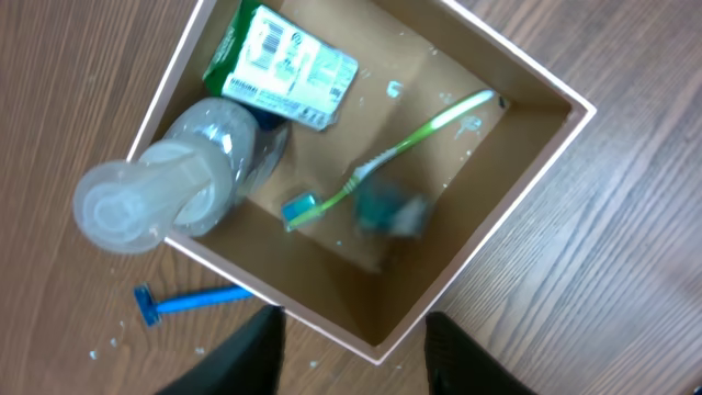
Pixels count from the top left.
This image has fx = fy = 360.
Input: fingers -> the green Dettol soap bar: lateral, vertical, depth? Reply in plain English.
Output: Shift 4.4 centimeters to the left, 4.8 centimeters up and 14.9 centimeters forward.
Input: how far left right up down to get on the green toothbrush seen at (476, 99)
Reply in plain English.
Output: Needs 9.2 centimeters to the right and 2.2 centimeters up to point at the green toothbrush.
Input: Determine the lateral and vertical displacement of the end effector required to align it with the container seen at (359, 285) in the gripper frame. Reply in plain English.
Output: The alignment correction needed for the container seen at (359, 285) in the end effector's frame is 0.6 centimeters to the right and 11.4 centimeters down.
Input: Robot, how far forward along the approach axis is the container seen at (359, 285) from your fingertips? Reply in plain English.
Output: Approx. 15.3 centimeters.
